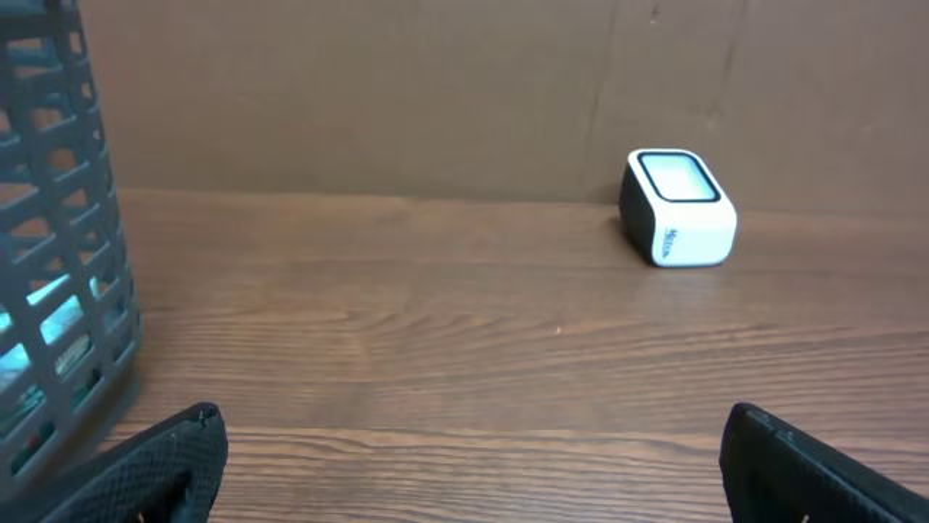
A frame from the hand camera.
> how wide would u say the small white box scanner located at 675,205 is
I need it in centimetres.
11.6cm
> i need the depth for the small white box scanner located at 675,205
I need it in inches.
18.6in
